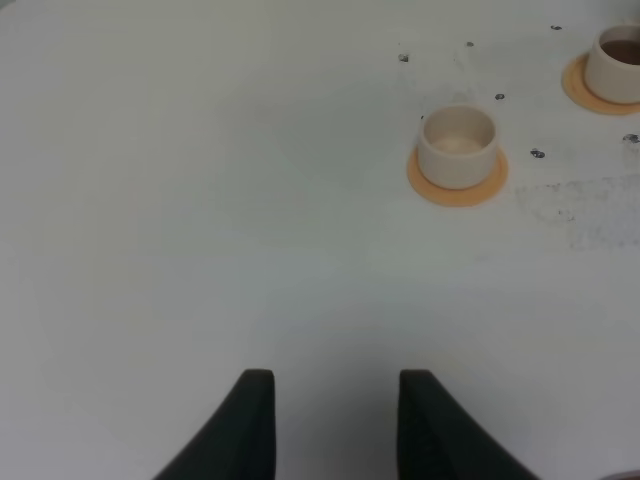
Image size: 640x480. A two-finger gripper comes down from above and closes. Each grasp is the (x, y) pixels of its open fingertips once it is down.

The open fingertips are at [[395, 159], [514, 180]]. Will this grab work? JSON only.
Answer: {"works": true}

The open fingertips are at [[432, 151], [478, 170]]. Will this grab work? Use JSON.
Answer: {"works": false, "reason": "too_narrow"}

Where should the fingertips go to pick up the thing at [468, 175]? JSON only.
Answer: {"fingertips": [[403, 154], [511, 160]]}

